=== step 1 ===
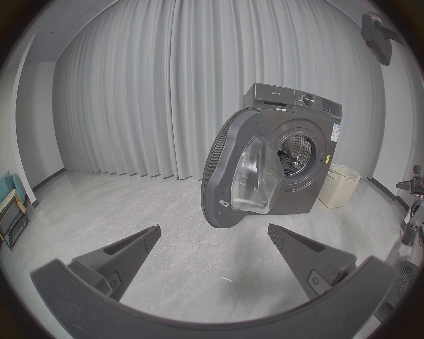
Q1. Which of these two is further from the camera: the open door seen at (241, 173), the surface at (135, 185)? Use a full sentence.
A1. Of the open door seen at (241, 173) and the surface at (135, 185), the camera is farther from the surface at (135, 185).

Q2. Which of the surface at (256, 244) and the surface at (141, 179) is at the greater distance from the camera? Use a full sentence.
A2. Ranking the surface at (256, 244) and the surface at (141, 179) by depth, the farther comes out as the surface at (141, 179).

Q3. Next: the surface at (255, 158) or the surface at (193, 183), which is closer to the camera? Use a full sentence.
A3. Comparing how far the surface at (255, 158) and the surface at (193, 183) are from the camera, the nearer is the surface at (255, 158).

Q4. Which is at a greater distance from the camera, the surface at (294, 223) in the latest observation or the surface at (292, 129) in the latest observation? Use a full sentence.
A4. Between the surface at (294, 223) in the latest observation and the surface at (292, 129) in the latest observation, the more distant from the lens is the surface at (294, 223) in the latest observation.

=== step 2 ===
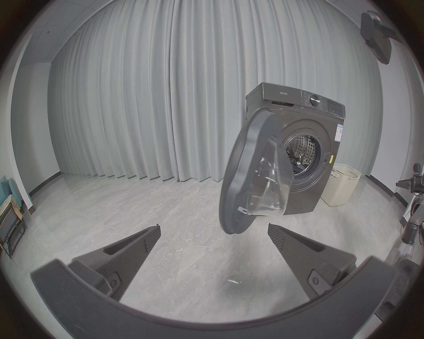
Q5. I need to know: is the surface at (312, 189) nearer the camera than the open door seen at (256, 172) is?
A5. No

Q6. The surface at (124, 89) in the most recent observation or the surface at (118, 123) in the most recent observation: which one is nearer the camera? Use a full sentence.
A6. Of the surface at (118, 123) in the most recent observation and the surface at (124, 89) in the most recent observation, the one nearer the lens is the surface at (124, 89) in the most recent observation.

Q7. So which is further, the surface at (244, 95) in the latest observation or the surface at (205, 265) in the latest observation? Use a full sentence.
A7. Of the two, the surface at (244, 95) in the latest observation and the surface at (205, 265) in the latest observation, the farther is the surface at (244, 95) in the latest observation.

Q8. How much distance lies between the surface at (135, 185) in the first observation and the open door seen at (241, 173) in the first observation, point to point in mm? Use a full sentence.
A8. The open door seen at (241, 173) in the first observation lies at a distance from the surface at (135, 185) in the first observation of about 1327mm.

